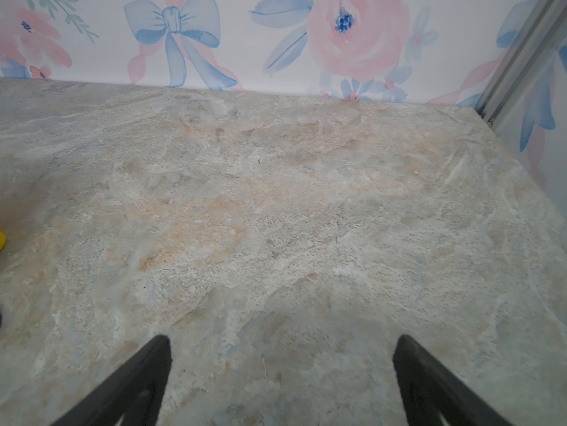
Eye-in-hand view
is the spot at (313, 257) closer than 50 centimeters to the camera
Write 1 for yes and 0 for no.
1

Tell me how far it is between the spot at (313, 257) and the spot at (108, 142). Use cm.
Estimated: 28.1 centimeters.

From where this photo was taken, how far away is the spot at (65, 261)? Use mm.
I'd say 195 millimeters.

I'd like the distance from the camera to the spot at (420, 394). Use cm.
It's about 8.0 centimeters away.

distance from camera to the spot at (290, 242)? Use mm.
Looks like 214 millimeters.

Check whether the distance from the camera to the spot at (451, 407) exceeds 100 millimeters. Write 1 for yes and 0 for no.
0

